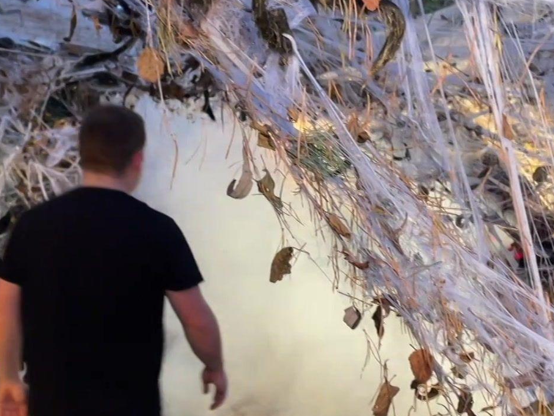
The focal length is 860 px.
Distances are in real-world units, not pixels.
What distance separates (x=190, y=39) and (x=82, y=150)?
2.59 ft

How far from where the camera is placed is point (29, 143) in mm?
5255

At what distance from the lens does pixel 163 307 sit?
2.47m

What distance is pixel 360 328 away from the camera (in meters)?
5.80

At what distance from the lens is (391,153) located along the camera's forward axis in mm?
3556

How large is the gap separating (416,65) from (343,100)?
12.0 inches

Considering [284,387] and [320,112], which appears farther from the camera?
[284,387]

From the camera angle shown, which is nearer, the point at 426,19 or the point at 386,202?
the point at 386,202

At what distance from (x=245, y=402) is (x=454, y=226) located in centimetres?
287

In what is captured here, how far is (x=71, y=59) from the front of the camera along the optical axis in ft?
15.9

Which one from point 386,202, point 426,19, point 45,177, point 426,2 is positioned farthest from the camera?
point 45,177

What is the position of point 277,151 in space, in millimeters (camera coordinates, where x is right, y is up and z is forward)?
(2, 192, 2906)

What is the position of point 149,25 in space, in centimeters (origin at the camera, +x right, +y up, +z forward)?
(-46, 66, 309)

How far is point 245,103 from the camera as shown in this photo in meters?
3.01

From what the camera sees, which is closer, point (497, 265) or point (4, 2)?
point (497, 265)

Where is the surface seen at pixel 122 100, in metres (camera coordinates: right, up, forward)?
(-0.96, 0.67, 5.28)

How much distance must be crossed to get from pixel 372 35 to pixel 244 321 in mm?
2601

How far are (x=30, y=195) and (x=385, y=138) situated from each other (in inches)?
109

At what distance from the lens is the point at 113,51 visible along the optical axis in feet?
14.9

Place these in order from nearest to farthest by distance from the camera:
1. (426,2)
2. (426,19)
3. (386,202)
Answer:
1. (386,202)
2. (426,19)
3. (426,2)

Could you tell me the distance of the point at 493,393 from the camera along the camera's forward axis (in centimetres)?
286

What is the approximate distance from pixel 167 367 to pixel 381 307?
3.11m

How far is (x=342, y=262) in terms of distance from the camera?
3.75m
